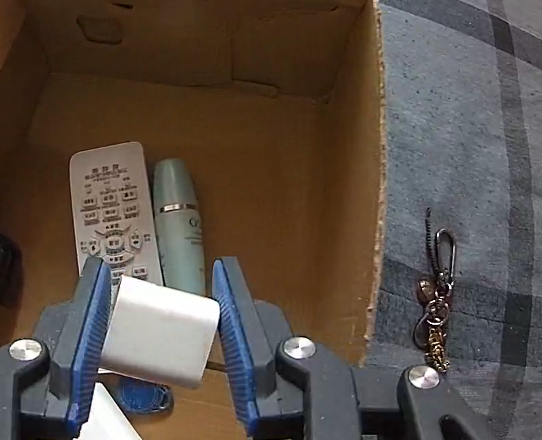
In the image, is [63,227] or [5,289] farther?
[63,227]

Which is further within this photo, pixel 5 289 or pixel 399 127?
pixel 399 127

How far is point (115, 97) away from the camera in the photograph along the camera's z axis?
271 millimetres

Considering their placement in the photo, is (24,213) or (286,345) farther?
(24,213)

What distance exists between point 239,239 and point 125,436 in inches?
5.16

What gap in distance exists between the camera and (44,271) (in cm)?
23.0

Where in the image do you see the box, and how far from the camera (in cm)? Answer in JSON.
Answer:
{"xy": [379, 124], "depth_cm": 16.0}

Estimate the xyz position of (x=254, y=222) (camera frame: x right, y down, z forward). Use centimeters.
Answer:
(-1.0, 0.1, 25.8)

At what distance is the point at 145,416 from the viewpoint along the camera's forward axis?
0.215 m

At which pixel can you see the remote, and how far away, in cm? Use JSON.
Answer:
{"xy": [112, 210], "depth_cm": 22.5}

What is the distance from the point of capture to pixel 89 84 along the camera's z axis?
27.2 centimetres

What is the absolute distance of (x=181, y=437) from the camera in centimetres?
21.4

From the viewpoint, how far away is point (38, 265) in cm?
23.0

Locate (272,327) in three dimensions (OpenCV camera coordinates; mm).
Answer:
(1, 25, 96)

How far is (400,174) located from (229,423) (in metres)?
0.197

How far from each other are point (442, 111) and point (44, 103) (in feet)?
1.023

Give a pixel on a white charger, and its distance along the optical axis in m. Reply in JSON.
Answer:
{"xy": [164, 327], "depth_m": 0.105}

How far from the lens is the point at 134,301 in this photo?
0.104 metres

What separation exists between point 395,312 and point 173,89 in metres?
0.213

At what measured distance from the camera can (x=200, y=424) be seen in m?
0.218
